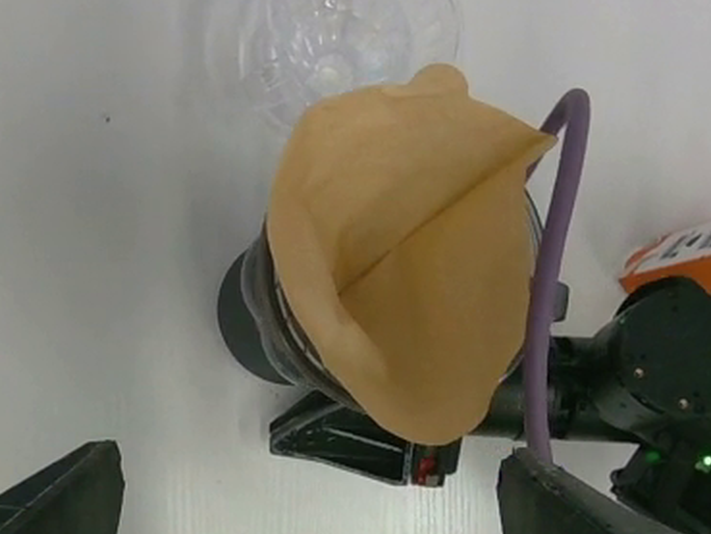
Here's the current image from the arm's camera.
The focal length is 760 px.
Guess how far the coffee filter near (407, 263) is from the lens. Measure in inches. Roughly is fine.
11 inches.
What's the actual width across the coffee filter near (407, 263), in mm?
87 millimeters.
